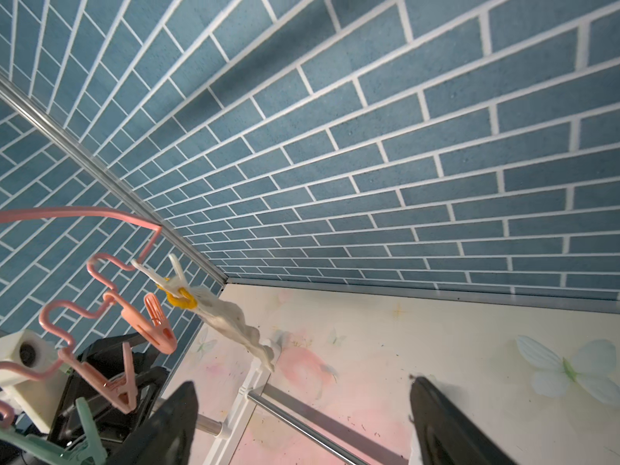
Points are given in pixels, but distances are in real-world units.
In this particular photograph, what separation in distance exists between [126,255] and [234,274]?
0.356 metres

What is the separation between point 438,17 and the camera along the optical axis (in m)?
0.257

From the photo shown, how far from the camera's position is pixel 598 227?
34.0 cm

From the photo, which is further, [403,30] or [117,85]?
[117,85]

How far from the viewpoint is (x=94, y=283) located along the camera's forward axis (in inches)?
27.58

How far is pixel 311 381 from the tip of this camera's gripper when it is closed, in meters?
0.515

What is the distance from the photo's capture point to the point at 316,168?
44.1 centimetres

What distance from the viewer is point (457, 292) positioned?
20.89 inches

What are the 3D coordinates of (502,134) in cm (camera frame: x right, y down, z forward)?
(21.4, -10.2, 30.6)

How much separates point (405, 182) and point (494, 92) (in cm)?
14.3

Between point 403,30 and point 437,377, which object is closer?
point 403,30

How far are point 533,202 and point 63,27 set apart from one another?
2.431ft

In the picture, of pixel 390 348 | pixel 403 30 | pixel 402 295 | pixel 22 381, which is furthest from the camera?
pixel 402 295

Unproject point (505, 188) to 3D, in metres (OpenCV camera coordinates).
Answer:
(0.248, -0.052, 0.350)

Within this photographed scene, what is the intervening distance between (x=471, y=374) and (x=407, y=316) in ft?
0.461

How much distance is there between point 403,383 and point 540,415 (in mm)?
180

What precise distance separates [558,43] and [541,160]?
11.5 cm

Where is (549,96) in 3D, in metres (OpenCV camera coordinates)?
(0.228, -0.122, 0.267)

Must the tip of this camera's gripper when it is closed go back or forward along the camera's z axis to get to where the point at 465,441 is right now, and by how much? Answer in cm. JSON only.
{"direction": "back", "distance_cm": 2.8}

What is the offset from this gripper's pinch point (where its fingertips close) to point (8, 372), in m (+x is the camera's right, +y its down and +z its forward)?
(-0.239, 0.051, 0.100)

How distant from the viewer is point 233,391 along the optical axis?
0.628m

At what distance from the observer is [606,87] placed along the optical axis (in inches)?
9.74

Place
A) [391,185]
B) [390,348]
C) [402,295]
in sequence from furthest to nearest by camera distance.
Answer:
[402,295] > [390,348] > [391,185]

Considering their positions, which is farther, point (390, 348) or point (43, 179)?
point (43, 179)

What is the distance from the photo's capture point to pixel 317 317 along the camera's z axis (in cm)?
64.8

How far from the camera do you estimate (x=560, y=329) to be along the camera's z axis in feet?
1.343

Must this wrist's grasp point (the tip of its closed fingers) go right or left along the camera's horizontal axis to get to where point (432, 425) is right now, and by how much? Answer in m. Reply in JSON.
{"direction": "right", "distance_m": 0.041}
